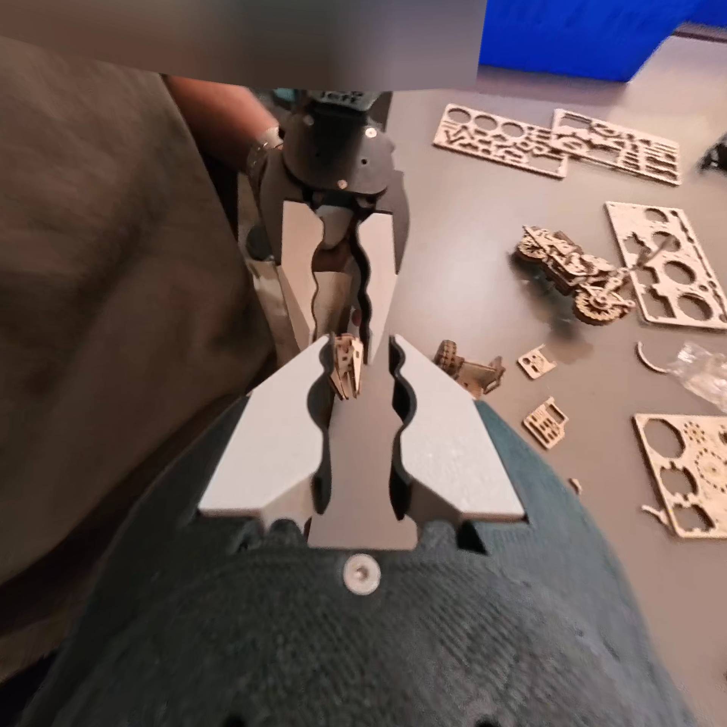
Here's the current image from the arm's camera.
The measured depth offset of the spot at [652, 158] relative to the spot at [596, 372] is 12 cm.
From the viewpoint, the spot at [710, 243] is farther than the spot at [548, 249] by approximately 6 cm.
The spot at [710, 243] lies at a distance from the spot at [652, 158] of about 14 cm.
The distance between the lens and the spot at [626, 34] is 41 cm.
